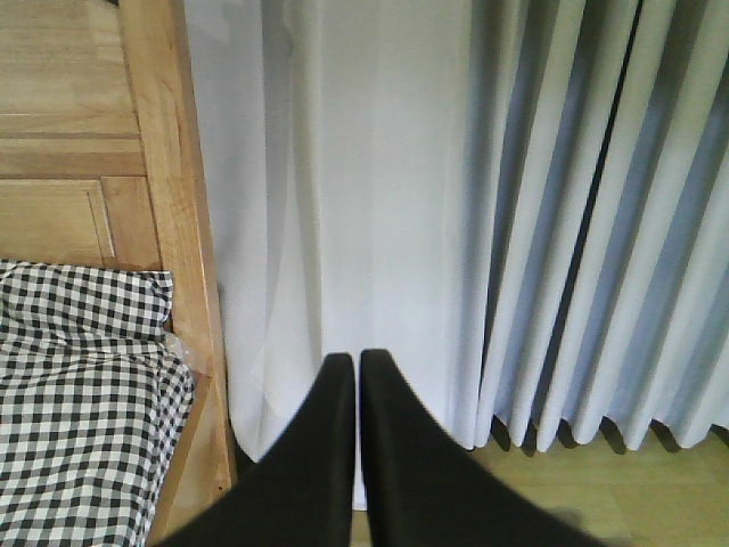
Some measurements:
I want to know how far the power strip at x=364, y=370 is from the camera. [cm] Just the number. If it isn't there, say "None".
None

